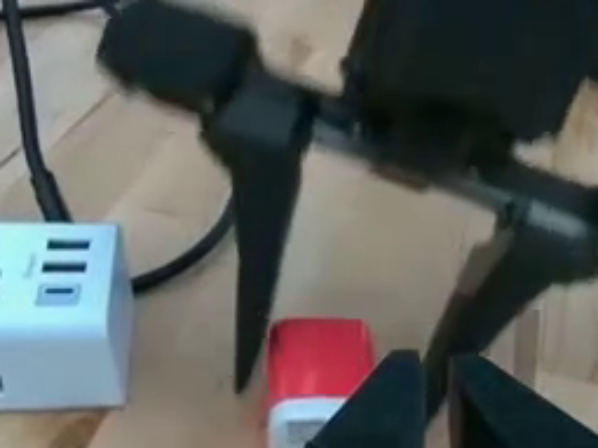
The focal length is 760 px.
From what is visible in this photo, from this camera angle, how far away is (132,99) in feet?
1.25

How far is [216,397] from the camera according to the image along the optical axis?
0.25m

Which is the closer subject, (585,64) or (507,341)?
(585,64)

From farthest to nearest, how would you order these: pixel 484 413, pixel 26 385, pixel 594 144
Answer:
pixel 594 144 > pixel 26 385 > pixel 484 413

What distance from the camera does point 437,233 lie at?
319mm

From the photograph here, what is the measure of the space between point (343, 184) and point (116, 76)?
14.8 centimetres

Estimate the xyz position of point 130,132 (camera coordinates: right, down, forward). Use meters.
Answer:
(-0.076, -0.041, 0.359)

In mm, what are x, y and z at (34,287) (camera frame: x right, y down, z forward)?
(-75, 19, 225)

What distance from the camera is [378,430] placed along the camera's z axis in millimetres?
77

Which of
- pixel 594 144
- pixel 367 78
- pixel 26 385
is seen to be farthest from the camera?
pixel 594 144

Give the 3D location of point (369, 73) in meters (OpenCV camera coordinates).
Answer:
(0.019, -0.040, 0.206)

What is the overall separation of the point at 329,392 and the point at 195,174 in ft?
0.51

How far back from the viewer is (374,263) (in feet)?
0.99

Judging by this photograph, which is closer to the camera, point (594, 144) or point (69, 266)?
point (69, 266)

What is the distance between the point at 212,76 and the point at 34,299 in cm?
8.1

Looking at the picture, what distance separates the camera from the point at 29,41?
41.7cm

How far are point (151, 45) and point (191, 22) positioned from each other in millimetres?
13

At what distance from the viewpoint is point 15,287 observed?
0.737 ft

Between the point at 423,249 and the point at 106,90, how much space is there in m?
0.18

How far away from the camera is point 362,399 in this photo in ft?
0.28

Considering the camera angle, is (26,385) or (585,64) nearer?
(585,64)

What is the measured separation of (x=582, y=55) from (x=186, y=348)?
0.16 m

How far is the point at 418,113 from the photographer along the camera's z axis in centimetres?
20.6
